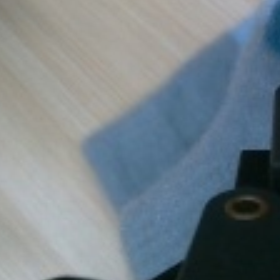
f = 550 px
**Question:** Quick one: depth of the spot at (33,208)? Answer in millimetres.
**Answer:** 211mm.

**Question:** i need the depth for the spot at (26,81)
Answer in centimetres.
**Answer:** That's 22.8cm.

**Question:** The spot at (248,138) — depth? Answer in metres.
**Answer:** Roughly 0.092m.

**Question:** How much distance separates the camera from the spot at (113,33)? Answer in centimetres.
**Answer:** Roughly 22.3cm from the viewpoint.

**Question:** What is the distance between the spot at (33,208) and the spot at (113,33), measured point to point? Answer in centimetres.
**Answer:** It's about 7.1cm.

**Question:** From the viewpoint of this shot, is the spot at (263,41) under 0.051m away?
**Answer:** no

